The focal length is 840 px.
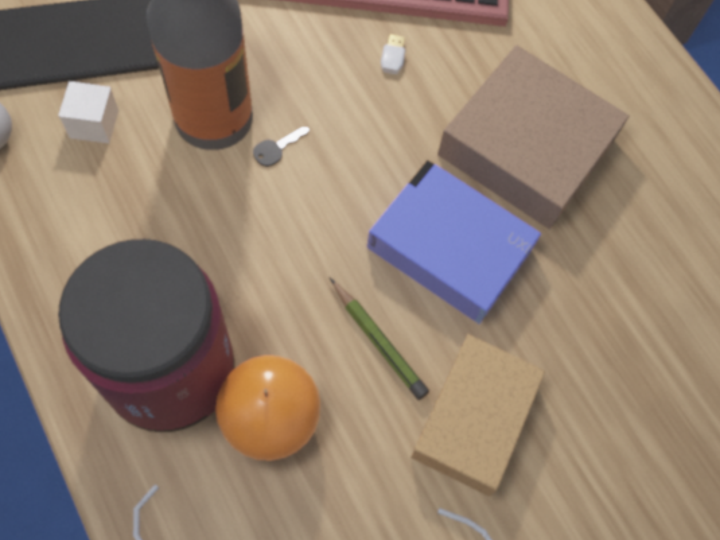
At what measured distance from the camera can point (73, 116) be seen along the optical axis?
594 millimetres

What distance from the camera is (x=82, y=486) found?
525 mm

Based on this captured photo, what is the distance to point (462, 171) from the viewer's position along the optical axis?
62.6 centimetres

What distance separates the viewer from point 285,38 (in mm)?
666

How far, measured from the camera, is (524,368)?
54.0 centimetres

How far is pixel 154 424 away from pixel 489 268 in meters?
0.237

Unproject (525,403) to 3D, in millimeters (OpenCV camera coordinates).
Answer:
(106, 85, 531)

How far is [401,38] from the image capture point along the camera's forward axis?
66.4 centimetres

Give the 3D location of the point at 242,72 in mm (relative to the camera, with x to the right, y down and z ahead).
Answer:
(-78, -133, 566)

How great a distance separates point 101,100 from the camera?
60.0 centimetres

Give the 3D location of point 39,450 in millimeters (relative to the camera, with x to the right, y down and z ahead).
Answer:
(-507, 286, 1361)

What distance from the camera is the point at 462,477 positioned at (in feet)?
1.711

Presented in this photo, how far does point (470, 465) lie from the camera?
514mm
